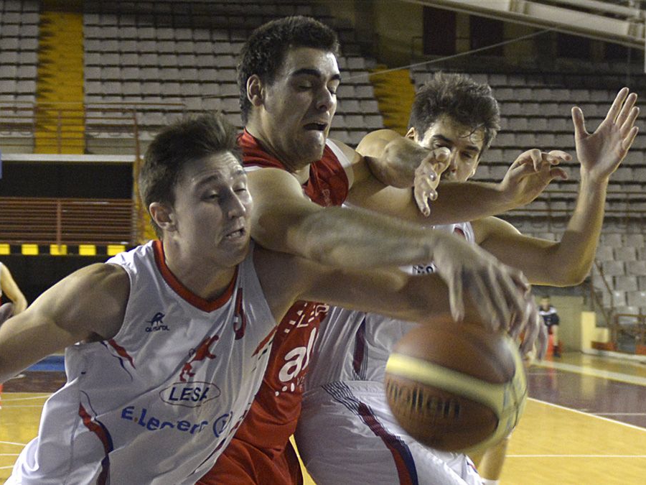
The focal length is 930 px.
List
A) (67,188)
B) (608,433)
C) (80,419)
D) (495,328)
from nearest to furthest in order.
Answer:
(495,328)
(80,419)
(608,433)
(67,188)

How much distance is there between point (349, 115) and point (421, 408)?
16460mm

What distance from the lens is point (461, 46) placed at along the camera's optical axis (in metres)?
21.1

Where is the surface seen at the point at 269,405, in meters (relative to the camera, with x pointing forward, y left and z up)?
(2.72, 0.16, -0.48)

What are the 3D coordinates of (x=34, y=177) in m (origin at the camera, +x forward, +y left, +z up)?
(15.68, 4.94, 1.12)

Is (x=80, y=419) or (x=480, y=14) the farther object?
(x=480, y=14)

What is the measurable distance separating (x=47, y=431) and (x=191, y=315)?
17.7 inches

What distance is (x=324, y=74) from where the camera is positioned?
2.65 m

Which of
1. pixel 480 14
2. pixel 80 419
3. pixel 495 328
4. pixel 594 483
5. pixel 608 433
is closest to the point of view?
pixel 495 328

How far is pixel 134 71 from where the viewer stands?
1855cm

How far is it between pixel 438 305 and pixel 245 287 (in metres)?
0.52

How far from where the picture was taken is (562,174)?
129 inches

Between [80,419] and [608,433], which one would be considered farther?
[608,433]

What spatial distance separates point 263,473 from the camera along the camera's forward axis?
8.99 ft

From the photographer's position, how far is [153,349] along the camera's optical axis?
7.27 ft

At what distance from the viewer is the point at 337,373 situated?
3.18 meters

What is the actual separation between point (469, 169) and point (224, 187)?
1.70 meters

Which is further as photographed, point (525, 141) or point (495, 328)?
point (525, 141)

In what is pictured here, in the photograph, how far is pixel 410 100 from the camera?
19.3m

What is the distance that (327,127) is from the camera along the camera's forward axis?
2.71m

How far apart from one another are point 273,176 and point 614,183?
16.8 metres

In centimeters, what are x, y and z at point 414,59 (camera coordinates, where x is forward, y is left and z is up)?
(2066, -203, 405)

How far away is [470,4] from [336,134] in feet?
12.4
